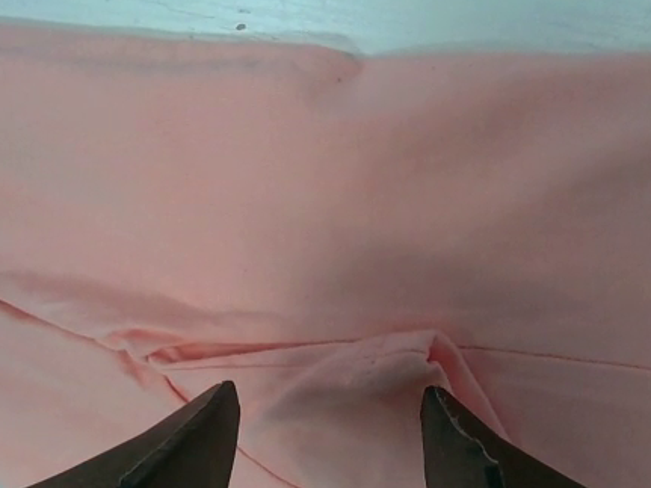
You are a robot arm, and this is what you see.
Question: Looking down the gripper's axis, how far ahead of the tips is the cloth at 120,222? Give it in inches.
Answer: Roughly 3.4 inches.

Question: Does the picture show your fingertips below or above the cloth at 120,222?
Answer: The fingertips appear below the cloth at 120,222 in the picture.

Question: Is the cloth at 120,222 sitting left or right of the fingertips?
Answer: The answer is left.

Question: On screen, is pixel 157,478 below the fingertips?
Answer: Yes.

